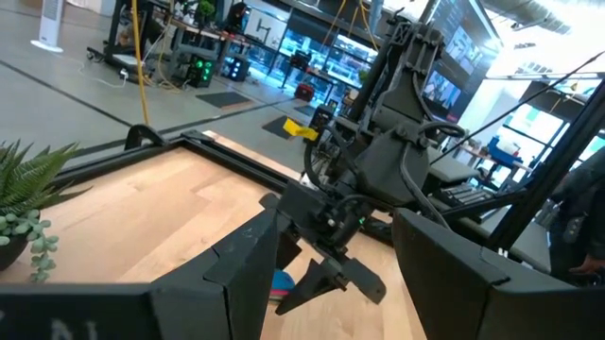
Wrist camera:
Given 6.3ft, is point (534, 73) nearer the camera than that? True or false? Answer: false
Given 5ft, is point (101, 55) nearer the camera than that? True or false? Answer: false
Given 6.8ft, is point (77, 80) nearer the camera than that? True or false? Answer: false
